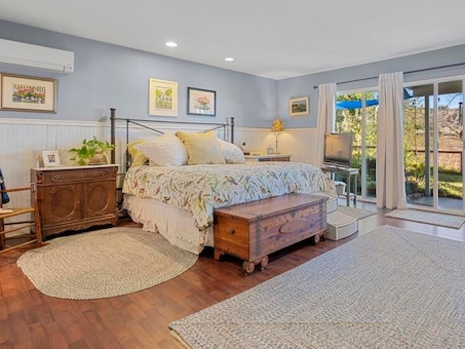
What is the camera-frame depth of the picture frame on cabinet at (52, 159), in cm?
360.2
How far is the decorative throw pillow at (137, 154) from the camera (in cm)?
411.3
